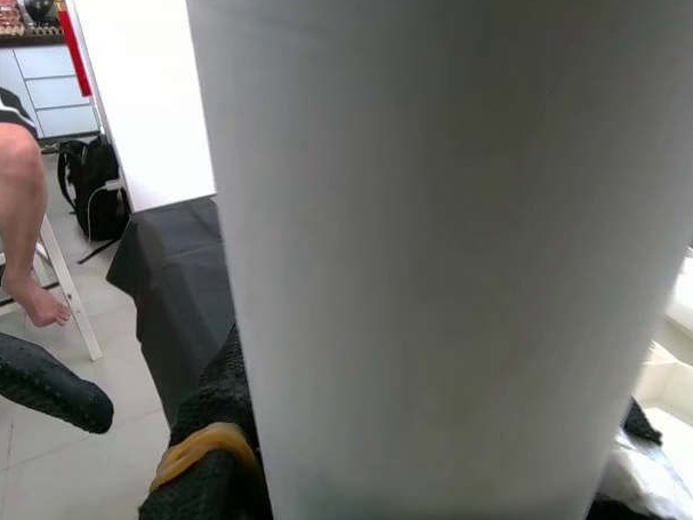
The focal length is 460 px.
Prompt: From the camera, how far is the spot at pixel x=352, y=377?
Response: 2.1 inches

Prompt: If you measured from the camera, would the spot at pixel x=32, y=362 or the spot at pixel x=662, y=87 be closer?
Response: the spot at pixel x=662, y=87

Prompt: How much distance separates the camera from the spot at pixel x=681, y=426?
Response: 10.9 inches

Prompt: From where this photo was taken, how far away is the spot at pixel x=595, y=311?
Response: 1.9 inches

